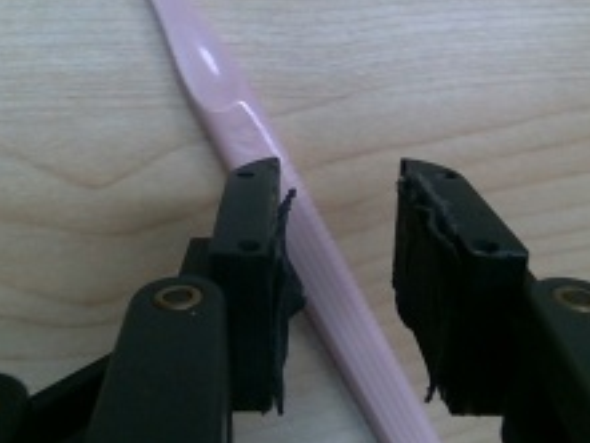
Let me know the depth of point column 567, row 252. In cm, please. 14.6 cm
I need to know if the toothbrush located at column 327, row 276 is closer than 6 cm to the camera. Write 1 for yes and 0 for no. 0
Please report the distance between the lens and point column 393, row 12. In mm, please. 131 mm
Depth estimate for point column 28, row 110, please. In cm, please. 11.5 cm
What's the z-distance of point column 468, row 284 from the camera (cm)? 7.7 cm
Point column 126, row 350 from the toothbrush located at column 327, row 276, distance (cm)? 6.8 cm
